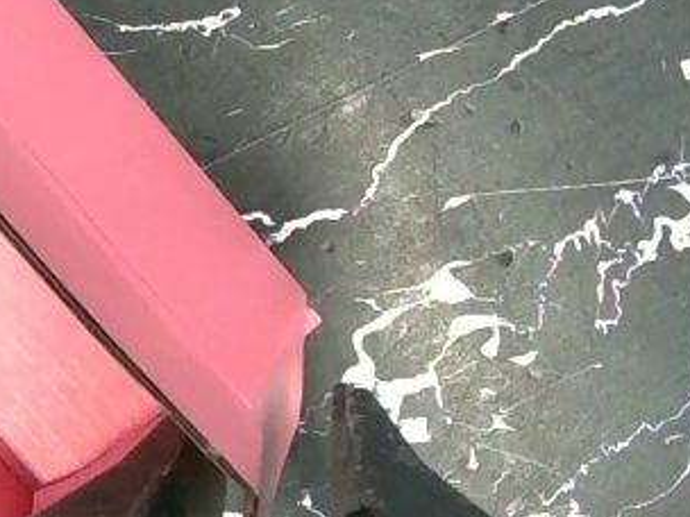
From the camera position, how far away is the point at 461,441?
0.229 m

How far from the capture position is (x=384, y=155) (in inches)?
8.81

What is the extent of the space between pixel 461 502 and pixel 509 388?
13.5 cm

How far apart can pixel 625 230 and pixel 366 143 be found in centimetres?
6.3

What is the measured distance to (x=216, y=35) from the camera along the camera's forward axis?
22.0cm

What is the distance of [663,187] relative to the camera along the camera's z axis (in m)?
0.227

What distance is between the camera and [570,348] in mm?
229

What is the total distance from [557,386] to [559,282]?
24 millimetres

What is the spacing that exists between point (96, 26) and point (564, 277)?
120 mm

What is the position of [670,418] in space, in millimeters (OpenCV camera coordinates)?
(76, 38, 231)

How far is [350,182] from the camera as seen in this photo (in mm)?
224

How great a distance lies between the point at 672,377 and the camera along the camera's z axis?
23.0 centimetres

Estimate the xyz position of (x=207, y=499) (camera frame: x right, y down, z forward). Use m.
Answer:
(-0.017, 0.030, 0.121)

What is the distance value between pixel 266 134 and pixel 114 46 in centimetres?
3.9

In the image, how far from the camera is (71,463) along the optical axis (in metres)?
0.215

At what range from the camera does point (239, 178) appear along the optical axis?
22.2cm

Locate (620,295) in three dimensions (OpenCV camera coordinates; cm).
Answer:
(6.3, 0.9, 22.8)
